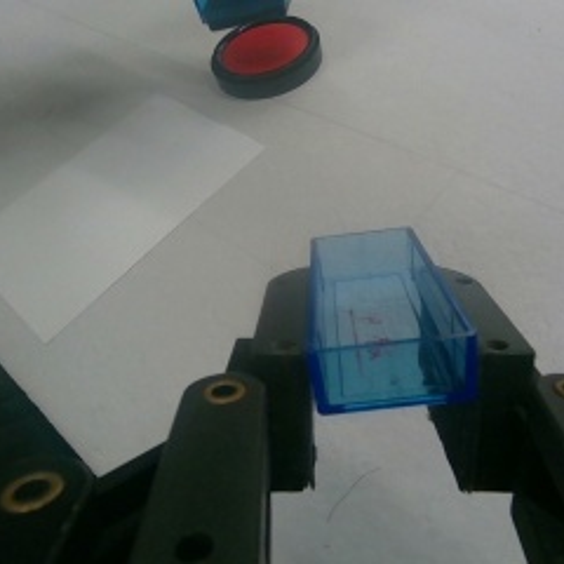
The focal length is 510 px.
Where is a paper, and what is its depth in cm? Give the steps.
Location: (81, 229)
Opposite edges: (3, 293), (201, 116)
Apparent span = √((201 − 3)² + (293 − 116)²) = 266 px
True span ≈ 14.5 cm
Distance from the camera = focal length × true span ÷ apparent span = 510 × 14.5 ÷ 266 = 27.8 cm
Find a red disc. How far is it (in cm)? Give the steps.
Location: (266, 45)
Opposite edges: (221, 57), (308, 40)
Apparent span = √((308 − 221)² + (57 − 40)²) = 89 px
True span ≈ 5.6 cm
Distance from the camera = focal length × true span ÷ apparent span = 510 × 5.6 ÷ 89 = 32.1 cm
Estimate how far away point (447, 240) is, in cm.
22.2
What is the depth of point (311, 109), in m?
0.29
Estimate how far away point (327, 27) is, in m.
0.34
